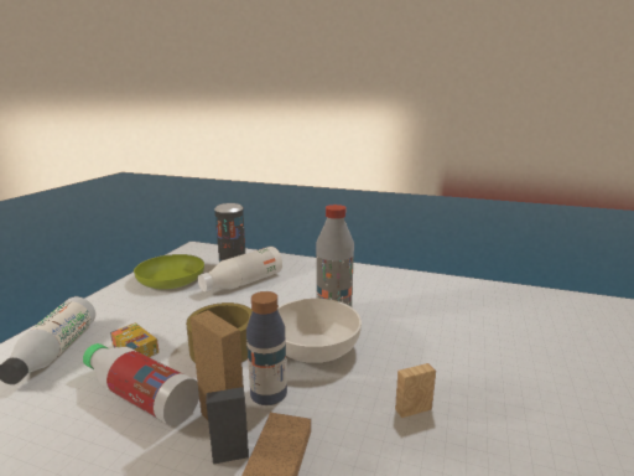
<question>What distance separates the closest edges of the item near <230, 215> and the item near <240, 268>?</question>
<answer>0.3 inches.</answer>
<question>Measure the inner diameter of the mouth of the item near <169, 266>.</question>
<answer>4.8 inches.</answer>
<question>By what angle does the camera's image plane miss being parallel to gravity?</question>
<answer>19 deg.</answer>
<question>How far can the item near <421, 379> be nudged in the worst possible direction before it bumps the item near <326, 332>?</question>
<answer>3.5 inches.</answer>
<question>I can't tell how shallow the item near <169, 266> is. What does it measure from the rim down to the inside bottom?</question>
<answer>0.9 inches.</answer>
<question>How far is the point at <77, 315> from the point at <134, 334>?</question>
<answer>3.7 inches.</answer>
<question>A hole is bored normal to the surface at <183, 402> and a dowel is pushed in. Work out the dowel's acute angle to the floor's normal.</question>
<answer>90 deg.</answer>
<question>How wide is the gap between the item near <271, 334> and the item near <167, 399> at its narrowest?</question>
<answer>2.2 inches.</answer>
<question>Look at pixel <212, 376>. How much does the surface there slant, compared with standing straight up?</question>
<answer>0 deg.</answer>
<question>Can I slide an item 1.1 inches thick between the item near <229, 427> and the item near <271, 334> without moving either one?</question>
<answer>Yes.</answer>
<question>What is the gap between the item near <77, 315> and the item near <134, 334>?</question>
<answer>1.9 inches.</answer>
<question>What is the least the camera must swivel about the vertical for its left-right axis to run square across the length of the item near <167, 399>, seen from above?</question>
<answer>58 deg.</answer>
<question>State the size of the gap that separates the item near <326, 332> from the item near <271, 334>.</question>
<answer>0.8 inches.</answer>
